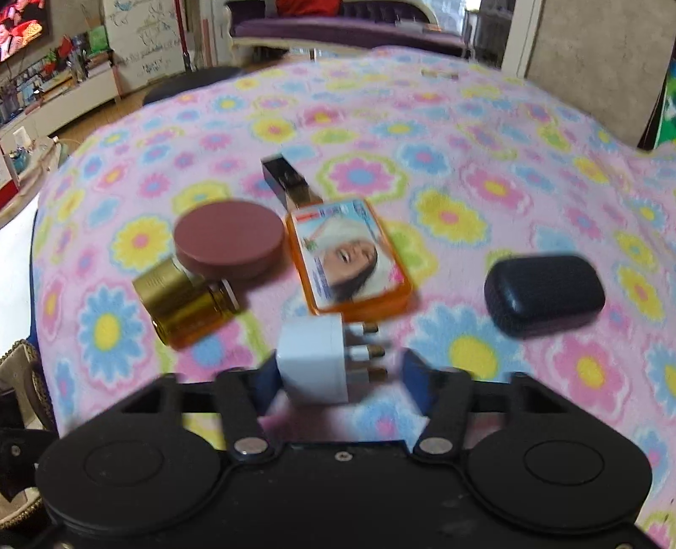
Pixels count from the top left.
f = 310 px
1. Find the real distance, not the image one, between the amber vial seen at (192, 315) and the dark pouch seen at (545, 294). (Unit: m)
0.20 meters.
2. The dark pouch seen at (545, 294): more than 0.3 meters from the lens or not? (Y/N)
N.
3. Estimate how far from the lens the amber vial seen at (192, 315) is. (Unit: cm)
17 centimeters.
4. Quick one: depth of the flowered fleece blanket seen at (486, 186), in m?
0.26 meters.
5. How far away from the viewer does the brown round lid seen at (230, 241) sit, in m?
0.18 meters.
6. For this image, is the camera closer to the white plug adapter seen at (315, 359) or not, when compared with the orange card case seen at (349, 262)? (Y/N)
Y.
